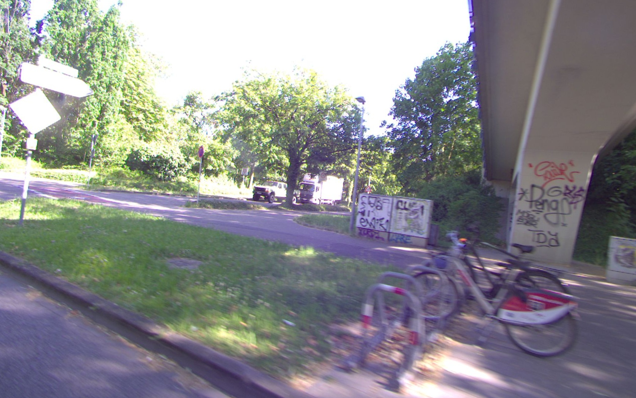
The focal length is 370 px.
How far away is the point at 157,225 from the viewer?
30.0 ft

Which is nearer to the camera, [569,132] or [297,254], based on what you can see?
[297,254]

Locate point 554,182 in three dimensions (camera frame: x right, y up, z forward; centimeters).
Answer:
(644, 43, 980)

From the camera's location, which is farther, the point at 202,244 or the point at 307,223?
the point at 307,223

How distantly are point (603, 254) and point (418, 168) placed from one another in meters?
10.1

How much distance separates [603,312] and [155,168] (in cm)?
3272

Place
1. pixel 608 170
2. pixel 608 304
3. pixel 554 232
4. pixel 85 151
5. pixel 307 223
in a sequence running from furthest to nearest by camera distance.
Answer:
pixel 85 151
pixel 608 170
pixel 307 223
pixel 554 232
pixel 608 304

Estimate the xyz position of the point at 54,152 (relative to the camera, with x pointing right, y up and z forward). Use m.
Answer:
(-23.77, 4.01, 33.54)

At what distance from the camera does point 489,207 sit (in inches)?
726

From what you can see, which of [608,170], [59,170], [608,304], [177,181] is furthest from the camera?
[177,181]

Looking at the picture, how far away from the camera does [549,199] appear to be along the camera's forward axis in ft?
32.9

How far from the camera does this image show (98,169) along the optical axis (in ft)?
100

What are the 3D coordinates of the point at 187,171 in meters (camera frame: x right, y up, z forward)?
(-12.79, 2.55, 36.02)

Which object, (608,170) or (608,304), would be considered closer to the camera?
(608,304)

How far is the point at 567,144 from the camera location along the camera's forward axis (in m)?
8.63

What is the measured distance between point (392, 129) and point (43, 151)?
30846 mm

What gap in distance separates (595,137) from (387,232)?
5807 mm

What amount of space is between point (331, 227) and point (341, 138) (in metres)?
12.3

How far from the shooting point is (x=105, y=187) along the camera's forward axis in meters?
23.7

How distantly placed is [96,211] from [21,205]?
1.87 meters

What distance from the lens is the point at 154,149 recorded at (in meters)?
31.6

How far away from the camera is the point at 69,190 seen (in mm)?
20437

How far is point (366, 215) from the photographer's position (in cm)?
1192
